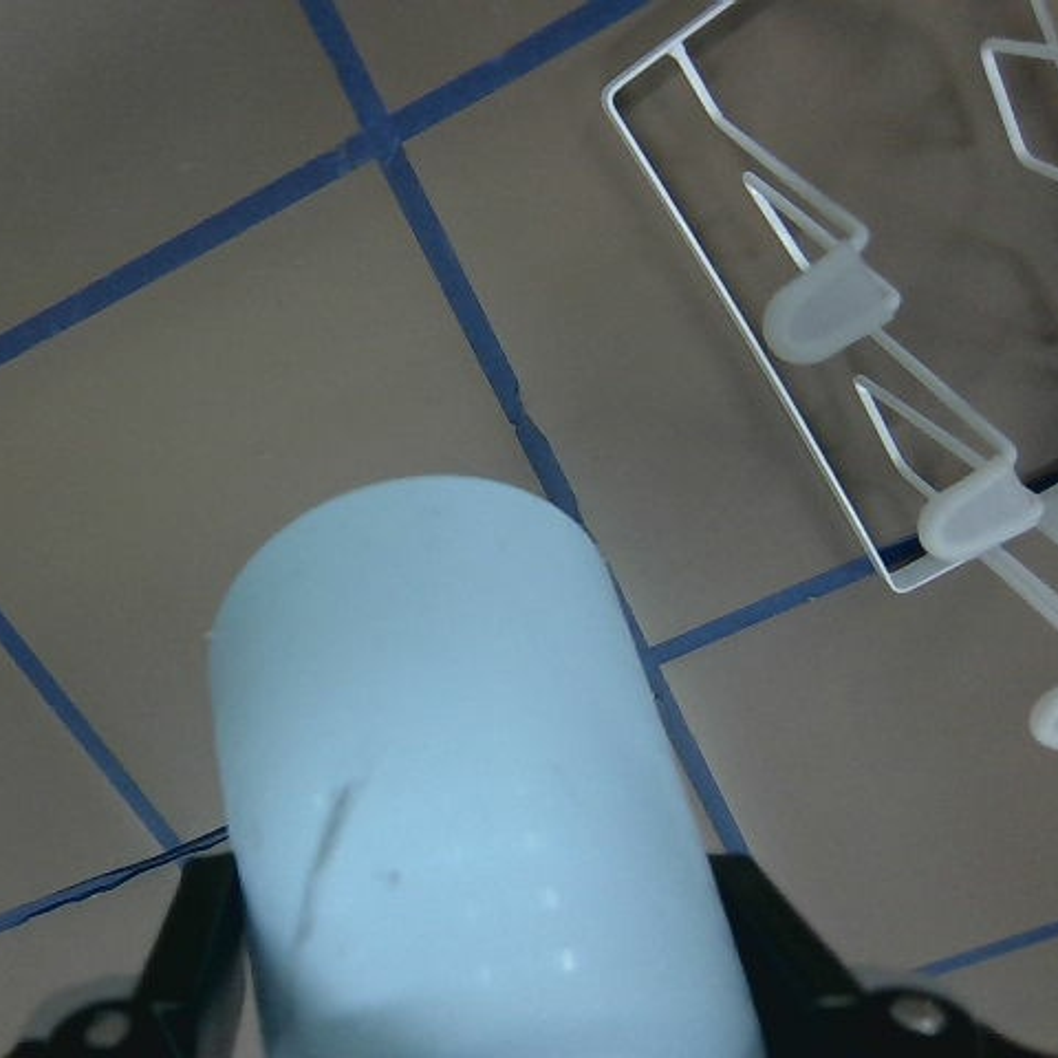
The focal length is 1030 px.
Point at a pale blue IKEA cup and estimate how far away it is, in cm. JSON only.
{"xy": [457, 774], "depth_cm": 11.8}
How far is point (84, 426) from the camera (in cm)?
40.1
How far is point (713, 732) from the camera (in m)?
0.455
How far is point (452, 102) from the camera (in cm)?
34.7
